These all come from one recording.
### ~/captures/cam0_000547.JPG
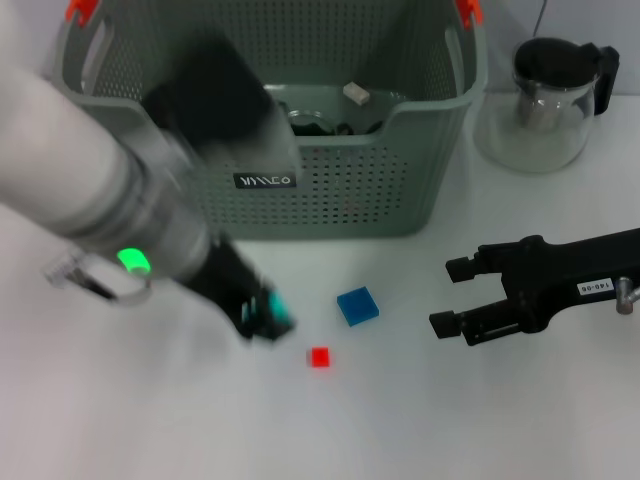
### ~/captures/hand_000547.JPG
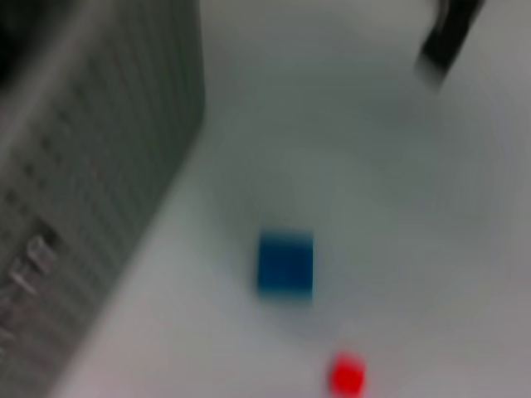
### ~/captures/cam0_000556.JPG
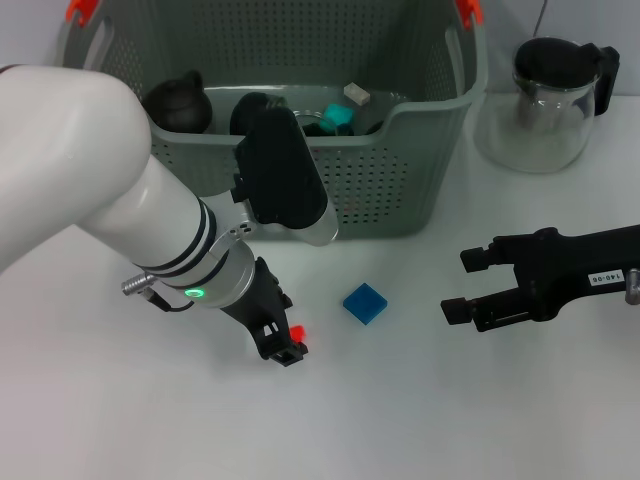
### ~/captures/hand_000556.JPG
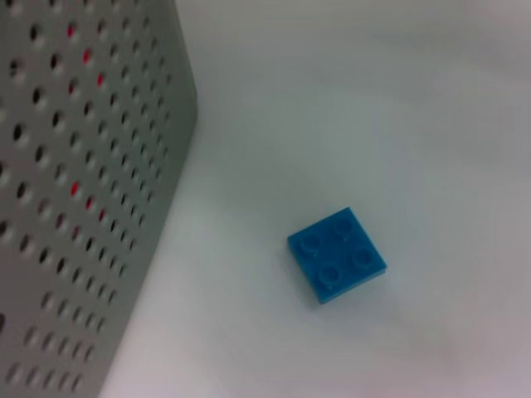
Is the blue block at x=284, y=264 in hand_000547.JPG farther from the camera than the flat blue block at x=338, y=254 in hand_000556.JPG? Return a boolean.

True

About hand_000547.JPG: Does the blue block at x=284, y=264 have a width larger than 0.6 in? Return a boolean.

True

